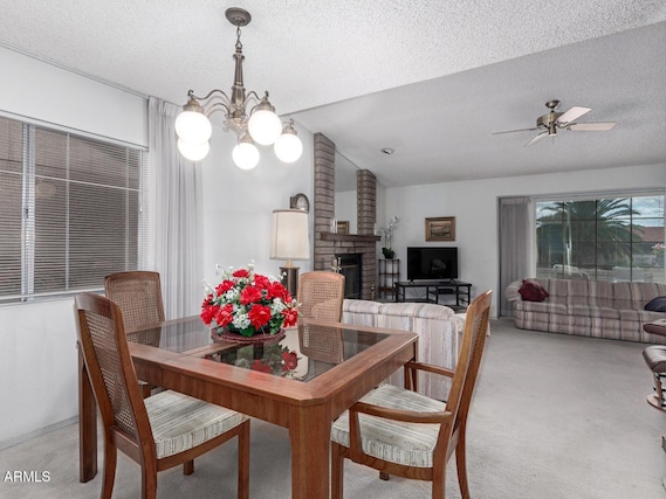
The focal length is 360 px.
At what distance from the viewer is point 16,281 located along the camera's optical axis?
239 centimetres

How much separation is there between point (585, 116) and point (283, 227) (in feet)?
11.5

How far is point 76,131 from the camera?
8.70 feet

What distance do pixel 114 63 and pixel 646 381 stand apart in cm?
507

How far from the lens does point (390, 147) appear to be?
17.6 feet

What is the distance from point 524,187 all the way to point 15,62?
21.2ft

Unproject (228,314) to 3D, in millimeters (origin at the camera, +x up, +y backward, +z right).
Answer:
(-319, -1782, -505)

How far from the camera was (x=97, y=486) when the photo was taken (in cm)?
188

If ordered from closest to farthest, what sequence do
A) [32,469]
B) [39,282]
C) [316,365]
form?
[316,365] < [32,469] < [39,282]

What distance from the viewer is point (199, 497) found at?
1779 millimetres

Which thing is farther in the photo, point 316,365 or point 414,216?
point 414,216

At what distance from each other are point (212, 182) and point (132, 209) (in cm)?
81

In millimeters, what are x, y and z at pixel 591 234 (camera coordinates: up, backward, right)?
(251, -5898, 4281)

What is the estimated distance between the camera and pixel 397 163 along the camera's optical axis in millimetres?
5948

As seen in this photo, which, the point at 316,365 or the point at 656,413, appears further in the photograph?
the point at 656,413

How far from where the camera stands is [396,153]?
18.3 feet

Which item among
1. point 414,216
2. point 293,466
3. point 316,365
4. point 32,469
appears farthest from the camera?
point 414,216

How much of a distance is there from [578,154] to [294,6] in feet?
15.7

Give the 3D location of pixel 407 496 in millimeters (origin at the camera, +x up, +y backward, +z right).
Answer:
(-1212, -1773, 369)

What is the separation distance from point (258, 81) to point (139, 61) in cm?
78

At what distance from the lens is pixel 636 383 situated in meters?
3.22

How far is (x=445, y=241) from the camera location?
680 centimetres
